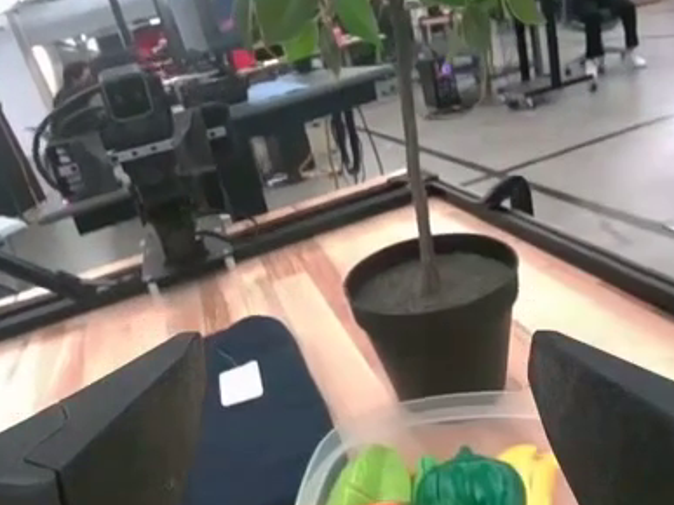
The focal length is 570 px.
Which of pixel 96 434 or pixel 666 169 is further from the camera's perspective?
pixel 666 169

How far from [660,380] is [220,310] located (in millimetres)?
597

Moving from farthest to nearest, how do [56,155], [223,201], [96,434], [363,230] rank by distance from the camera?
[223,201] → [363,230] → [56,155] → [96,434]

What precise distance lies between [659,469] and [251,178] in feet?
3.807

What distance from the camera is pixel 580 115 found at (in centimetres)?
411.4

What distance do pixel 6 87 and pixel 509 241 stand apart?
451.6 centimetres

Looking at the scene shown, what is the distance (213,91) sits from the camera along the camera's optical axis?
1.227 m

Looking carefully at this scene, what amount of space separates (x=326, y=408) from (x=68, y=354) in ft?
1.208

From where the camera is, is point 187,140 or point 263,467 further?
point 187,140

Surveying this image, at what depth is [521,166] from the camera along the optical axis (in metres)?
3.454

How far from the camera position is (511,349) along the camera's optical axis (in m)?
0.461

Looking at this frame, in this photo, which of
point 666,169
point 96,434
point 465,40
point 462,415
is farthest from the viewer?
point 666,169

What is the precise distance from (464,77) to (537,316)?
5.104 m

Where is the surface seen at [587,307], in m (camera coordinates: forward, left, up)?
(0.491, -0.214, -0.047)

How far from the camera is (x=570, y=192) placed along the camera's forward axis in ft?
9.617

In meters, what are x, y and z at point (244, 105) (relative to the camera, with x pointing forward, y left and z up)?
(1.186, 0.196, 0.310)

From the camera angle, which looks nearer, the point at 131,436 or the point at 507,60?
the point at 131,436

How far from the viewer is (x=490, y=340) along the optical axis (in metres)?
0.373

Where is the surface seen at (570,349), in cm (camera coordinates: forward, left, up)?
(9.5, -3.9, -1.6)

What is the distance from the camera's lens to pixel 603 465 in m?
0.084

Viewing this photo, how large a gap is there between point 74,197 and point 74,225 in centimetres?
54.0

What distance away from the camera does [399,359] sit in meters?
0.384

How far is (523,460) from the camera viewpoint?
32.0 centimetres
